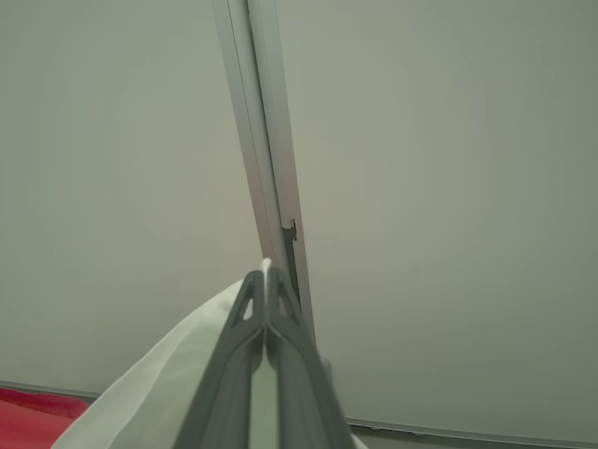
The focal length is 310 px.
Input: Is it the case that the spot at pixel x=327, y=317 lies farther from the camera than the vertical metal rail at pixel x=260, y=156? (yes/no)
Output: Yes.
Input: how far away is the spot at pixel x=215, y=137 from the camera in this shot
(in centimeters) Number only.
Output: 44.1
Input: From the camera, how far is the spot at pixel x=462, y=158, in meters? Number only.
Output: 0.394
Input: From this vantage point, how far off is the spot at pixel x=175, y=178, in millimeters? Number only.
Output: 473
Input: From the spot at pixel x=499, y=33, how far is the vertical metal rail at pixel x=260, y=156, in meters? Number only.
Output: 0.293
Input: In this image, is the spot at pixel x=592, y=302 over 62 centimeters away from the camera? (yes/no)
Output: No.
